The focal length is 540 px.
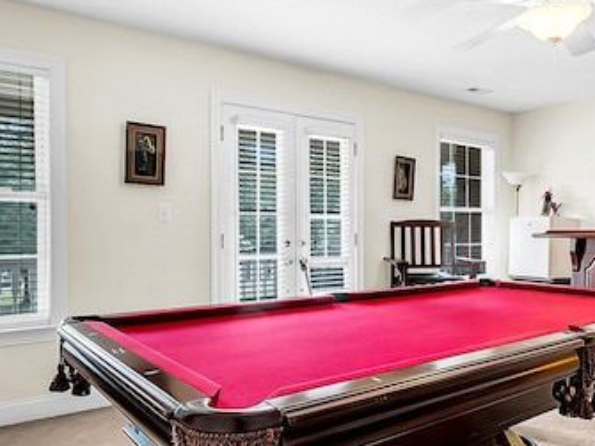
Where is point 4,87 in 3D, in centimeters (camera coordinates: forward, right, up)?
(327, -163, 75)

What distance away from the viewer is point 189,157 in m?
3.81

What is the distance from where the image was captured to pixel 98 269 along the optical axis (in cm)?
347

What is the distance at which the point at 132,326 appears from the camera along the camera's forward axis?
5.96 feet

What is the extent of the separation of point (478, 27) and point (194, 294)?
102 inches

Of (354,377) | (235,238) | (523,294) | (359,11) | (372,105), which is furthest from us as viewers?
(372,105)

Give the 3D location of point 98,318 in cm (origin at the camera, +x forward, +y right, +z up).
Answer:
(184, -64, -32)

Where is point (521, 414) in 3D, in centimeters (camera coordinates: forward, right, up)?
(137, 60, -51)

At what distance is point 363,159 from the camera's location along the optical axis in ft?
15.3

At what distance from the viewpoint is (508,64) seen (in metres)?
4.15

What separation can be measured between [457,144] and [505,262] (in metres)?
1.39

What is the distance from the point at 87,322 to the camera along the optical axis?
70.6 inches

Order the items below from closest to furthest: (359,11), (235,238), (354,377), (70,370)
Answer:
(354,377) < (70,370) < (359,11) < (235,238)

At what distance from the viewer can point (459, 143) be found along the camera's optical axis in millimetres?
5425

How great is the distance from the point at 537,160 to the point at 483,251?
1.12 metres

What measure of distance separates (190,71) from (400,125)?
1994 millimetres

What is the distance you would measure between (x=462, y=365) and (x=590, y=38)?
2387 mm

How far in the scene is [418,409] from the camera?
101 centimetres

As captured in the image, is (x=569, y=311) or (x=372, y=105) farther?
(x=372, y=105)

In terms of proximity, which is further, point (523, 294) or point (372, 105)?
point (372, 105)

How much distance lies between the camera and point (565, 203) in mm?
5283

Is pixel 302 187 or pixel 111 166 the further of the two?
pixel 302 187

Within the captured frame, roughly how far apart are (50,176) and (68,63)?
69cm
